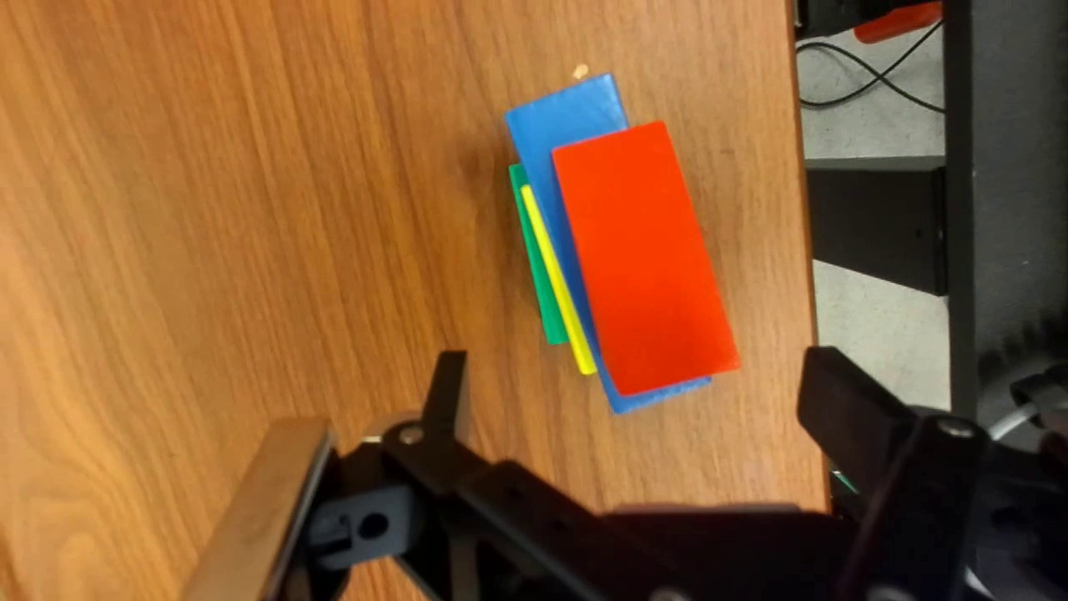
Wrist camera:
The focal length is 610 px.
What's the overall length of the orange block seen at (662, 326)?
Approx. 64 mm
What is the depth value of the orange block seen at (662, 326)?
Approx. 151 mm
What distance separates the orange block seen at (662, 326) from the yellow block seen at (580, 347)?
Approx. 44 mm
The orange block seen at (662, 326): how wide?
Approx. 31 mm
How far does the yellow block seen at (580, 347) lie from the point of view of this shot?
Approx. 190 mm
